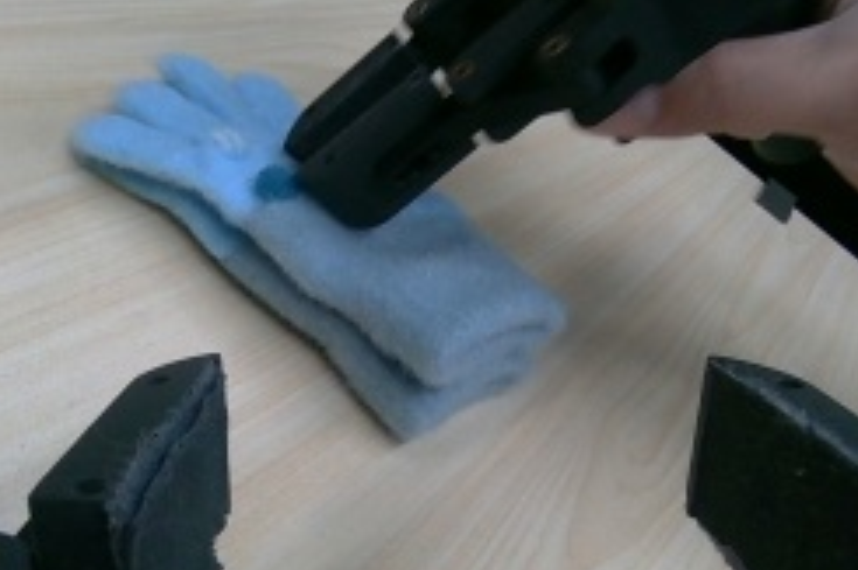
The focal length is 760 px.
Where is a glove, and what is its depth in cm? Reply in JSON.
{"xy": [421, 298], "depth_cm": 18.2}
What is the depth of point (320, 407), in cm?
18.4
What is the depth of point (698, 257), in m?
0.343
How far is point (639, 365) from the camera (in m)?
0.262
